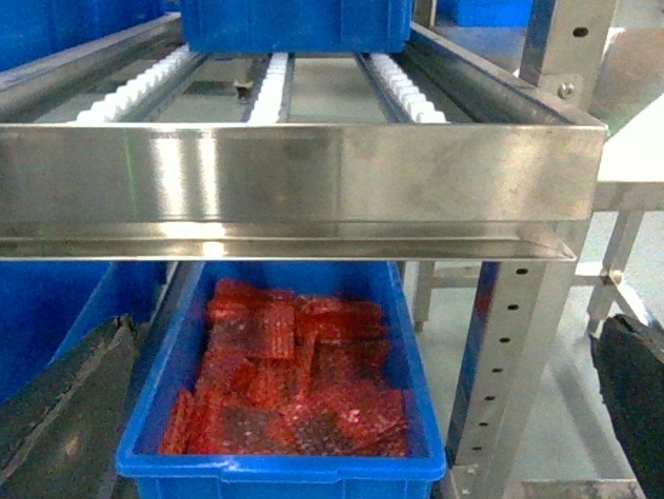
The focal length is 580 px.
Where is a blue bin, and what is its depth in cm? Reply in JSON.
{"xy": [193, 493], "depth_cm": 61.2}
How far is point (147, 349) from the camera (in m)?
1.011
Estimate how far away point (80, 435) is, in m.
0.080
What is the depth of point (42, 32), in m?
0.683
